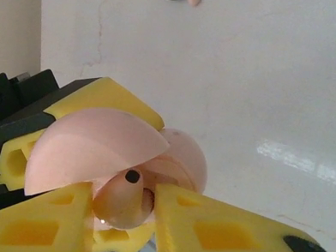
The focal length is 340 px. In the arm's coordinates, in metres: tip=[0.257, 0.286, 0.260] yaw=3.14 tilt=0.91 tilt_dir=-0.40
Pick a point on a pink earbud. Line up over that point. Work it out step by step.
Pink earbud: at (128, 202)
Where the gripper would land: (126, 198)
Gap right in the picture ~ 0.007 m
Gap up in the picture ~ 0.004 m
Picture right, in the arm's axes = (cos(yaw), sin(yaw)) = (cos(3.14), sin(3.14)) = (-1.000, 0.002)
Picture up, in the arm's axes = (-sin(yaw), cos(yaw)) = (-0.002, -1.000)
Move = gap right * picture right + gap up * picture up = 0.007 * (-1.000, 0.002) + 0.004 * (-0.002, -1.000) = (-0.007, -0.004) m
Target = tip + move = (0.257, 0.286) + (-0.007, -0.004) = (0.250, 0.282) m
Length of the move = sqrt((-0.007)**2 + (-0.004)**2) = 0.008 m
Already lined up (within 0.02 m)? 0.008 < 0.02, so yes
